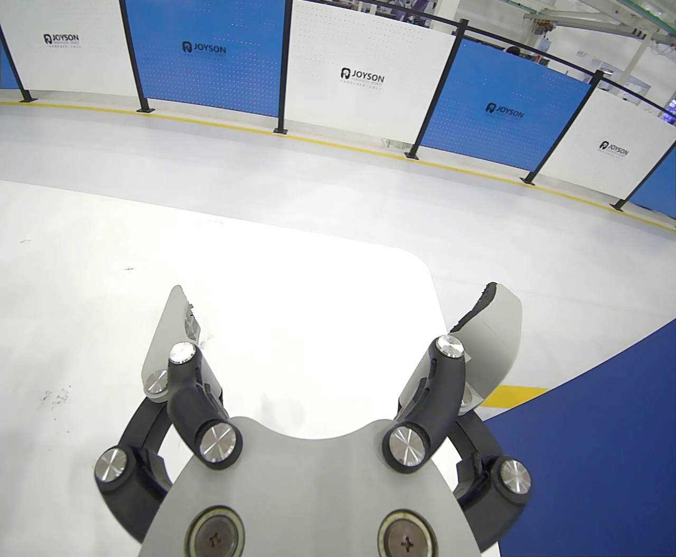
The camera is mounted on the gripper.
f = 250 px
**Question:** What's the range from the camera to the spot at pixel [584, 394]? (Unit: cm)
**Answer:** Roughly 45.5 centimetres.

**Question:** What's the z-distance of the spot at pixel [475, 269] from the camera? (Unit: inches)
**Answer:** Roughly 59.9 inches.

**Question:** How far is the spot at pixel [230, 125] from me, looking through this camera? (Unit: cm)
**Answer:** Roughly 241.5 centimetres.

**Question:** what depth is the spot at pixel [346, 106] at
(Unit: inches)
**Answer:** It's about 89.9 inches away.

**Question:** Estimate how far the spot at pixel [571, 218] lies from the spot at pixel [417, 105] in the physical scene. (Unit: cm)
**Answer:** Looks like 188.3 centimetres.

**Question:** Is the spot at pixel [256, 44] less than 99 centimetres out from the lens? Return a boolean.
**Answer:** False

